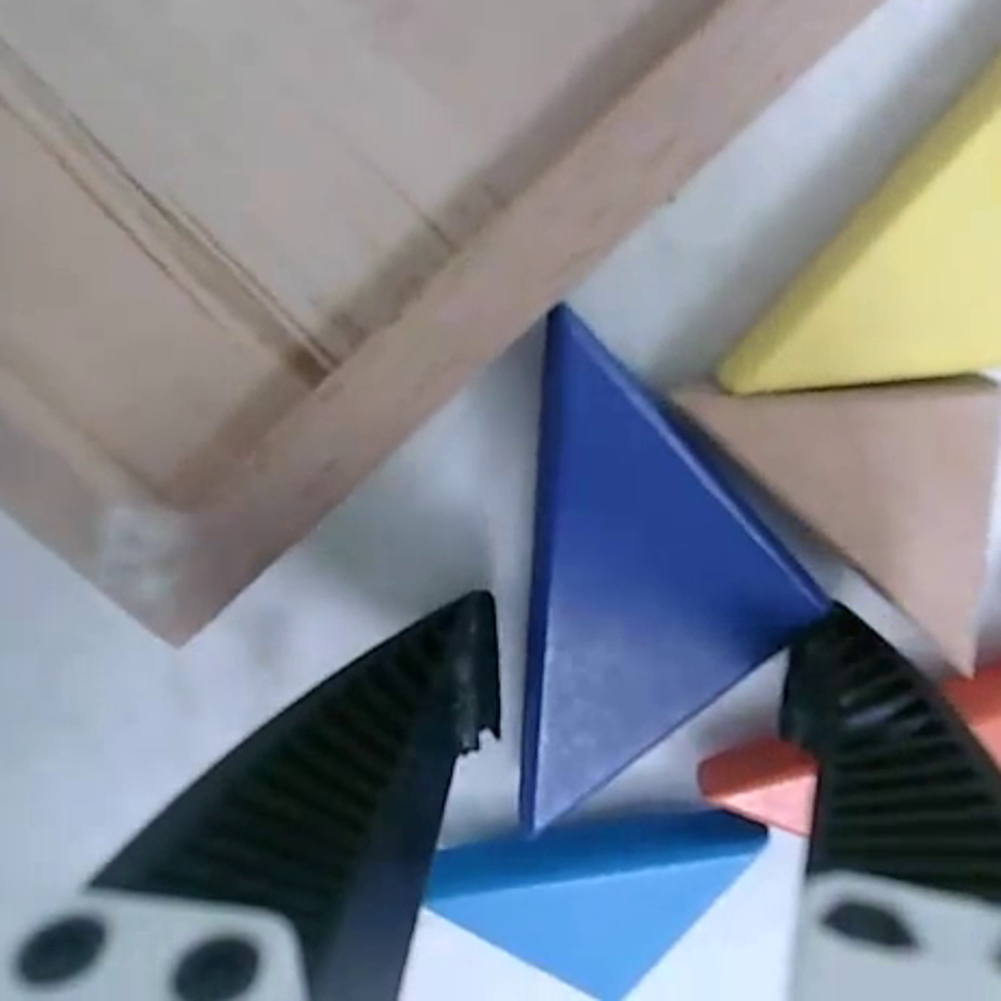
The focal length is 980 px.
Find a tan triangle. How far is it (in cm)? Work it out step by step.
Position in the image: (889, 469)
Opposite edges: (821, 534), (968, 377)
Span in the image = sqrt((968 - 821)^2 + (534 - 377)^2) = 215 px
Actual span ≈ 2.4 cm
Distance from the camera = focal length * actual span / span in the image = 980 * 2.4 / 215 = 10.9 cm
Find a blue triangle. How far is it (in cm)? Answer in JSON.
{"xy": [666, 590], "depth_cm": 12.1}
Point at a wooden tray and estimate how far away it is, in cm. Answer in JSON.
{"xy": [185, 226], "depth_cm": 11.0}
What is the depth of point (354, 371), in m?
0.115
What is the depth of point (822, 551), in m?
0.127
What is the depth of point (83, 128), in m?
0.106
